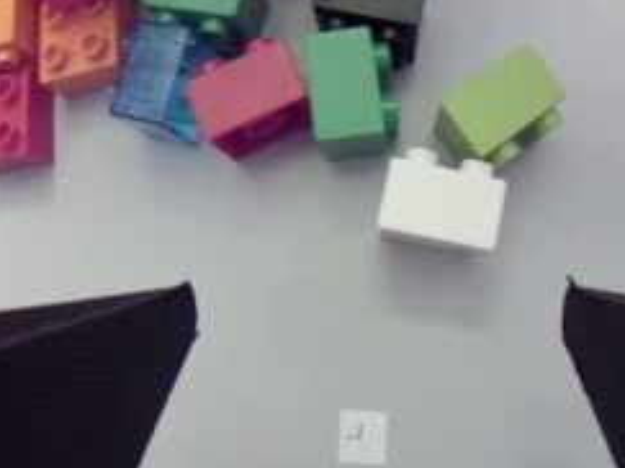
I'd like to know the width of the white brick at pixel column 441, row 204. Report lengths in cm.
About 2.0 cm, judging by the image.
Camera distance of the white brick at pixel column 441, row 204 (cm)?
Roughly 15.3 cm from the viewpoint.
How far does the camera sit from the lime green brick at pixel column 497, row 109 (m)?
About 0.157 m.
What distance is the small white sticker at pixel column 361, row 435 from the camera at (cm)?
Approximately 17.0 cm.
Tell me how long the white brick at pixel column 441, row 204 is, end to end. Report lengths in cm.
Roughly 3.2 cm.
